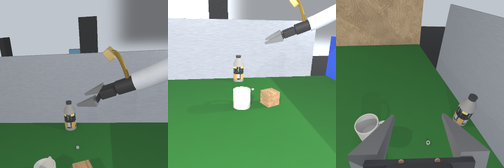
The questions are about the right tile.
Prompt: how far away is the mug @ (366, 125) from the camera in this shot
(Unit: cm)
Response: 42.9 cm.

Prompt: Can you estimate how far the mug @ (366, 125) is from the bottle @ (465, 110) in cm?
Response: Roughly 38.8 cm.

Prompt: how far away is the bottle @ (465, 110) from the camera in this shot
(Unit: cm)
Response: Looks like 41.5 cm.

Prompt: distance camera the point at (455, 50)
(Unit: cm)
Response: Roughly 101.4 cm from the viewpoint.

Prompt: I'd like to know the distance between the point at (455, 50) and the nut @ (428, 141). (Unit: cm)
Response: Approximately 85.2 cm.

